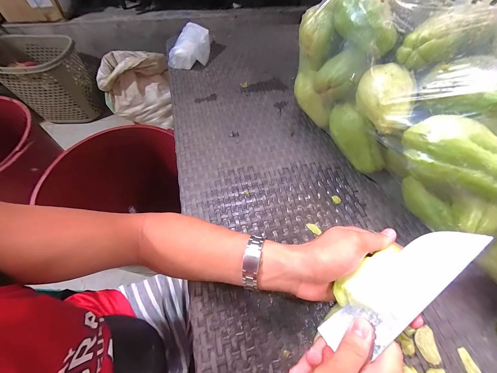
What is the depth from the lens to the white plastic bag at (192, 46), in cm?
60.1
